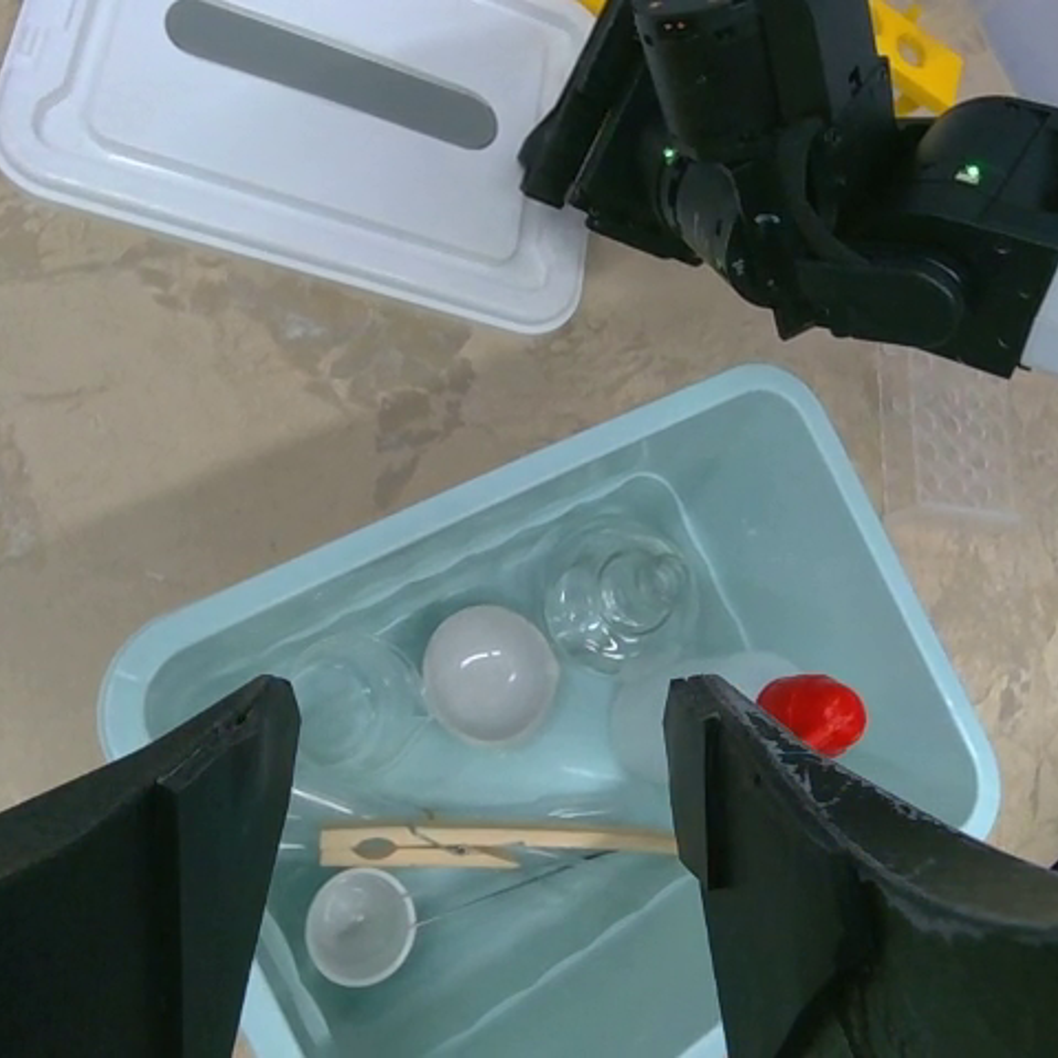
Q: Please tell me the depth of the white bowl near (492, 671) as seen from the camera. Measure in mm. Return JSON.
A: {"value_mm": 441}
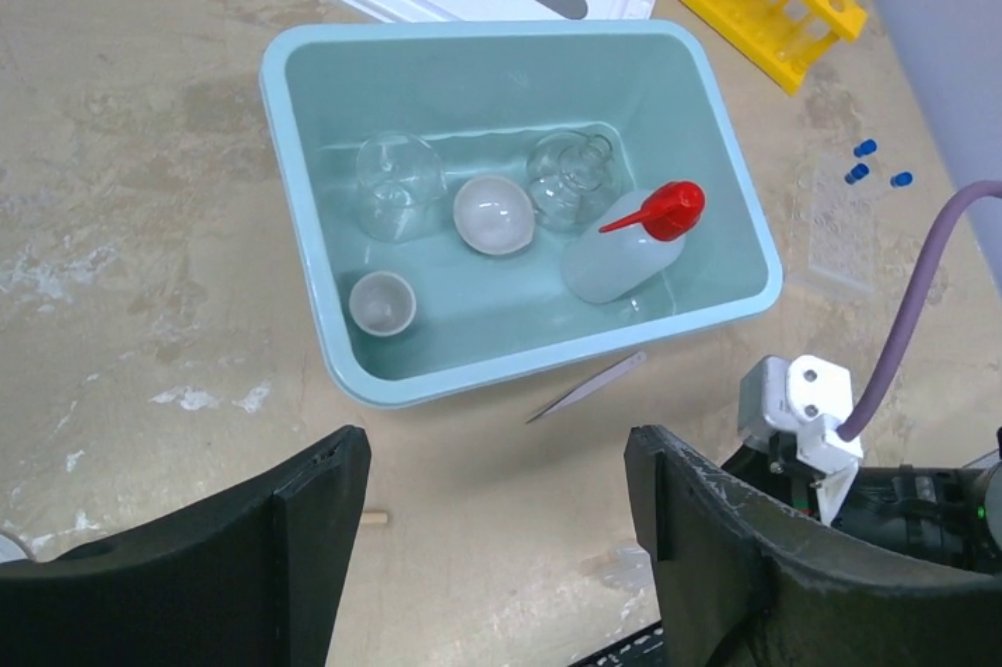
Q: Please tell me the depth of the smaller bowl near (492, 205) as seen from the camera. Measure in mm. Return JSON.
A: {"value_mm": 477}
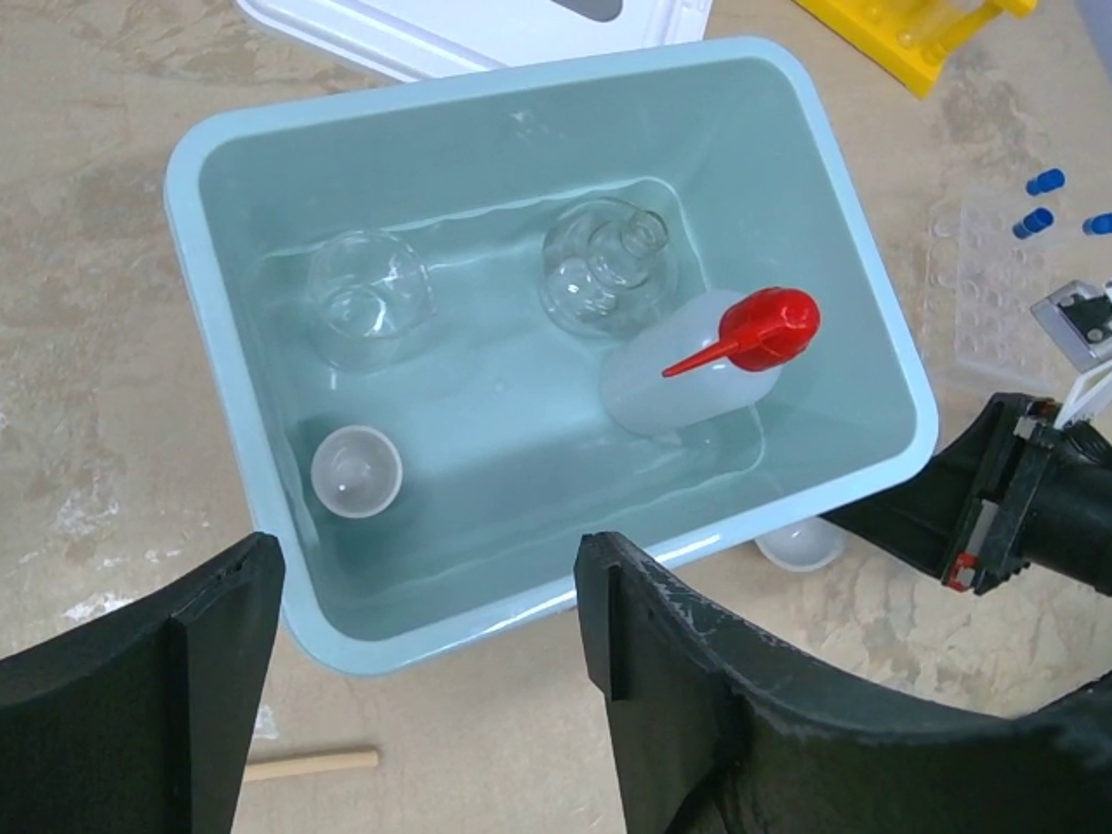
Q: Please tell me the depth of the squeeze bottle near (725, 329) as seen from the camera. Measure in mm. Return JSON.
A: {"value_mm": 338}
